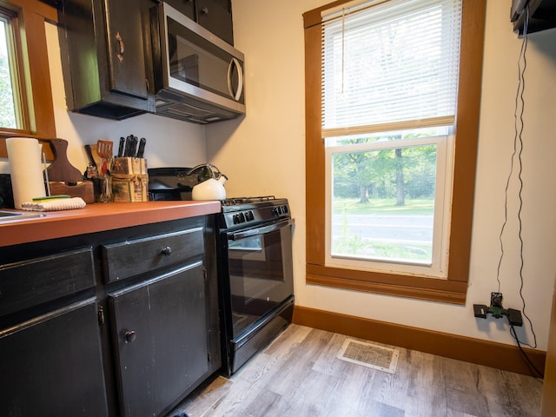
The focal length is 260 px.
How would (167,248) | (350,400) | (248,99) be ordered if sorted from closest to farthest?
(167,248)
(350,400)
(248,99)

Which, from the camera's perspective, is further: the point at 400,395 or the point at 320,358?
the point at 320,358

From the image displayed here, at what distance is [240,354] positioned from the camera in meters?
1.35

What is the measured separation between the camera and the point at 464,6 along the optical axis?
1.28 metres

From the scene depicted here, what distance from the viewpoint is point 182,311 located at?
42.8 inches

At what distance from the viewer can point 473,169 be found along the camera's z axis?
4.40 feet

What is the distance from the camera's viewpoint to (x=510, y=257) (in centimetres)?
132

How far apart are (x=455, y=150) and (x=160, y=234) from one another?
1.51m

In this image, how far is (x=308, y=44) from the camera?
1.65 m

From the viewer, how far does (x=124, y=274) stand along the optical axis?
34.4 inches

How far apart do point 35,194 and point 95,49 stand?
685 millimetres

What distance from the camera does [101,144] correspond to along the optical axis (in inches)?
54.9

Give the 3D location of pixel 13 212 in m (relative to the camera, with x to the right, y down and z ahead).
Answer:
(-0.99, 0.01, 0.95)

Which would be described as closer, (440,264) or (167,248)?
(167,248)

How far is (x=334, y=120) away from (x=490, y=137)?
32.5 inches

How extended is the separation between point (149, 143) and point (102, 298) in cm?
120

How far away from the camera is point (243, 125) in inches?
76.9

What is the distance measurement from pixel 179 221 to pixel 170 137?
1.05 metres

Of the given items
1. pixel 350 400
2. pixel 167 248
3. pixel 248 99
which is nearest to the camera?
pixel 167 248

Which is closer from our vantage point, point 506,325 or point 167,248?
point 167,248

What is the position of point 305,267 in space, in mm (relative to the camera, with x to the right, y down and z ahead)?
(196, 420, 1836)

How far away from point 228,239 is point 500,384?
1.52 metres

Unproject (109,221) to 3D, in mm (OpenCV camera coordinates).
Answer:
(-523, 39, 796)
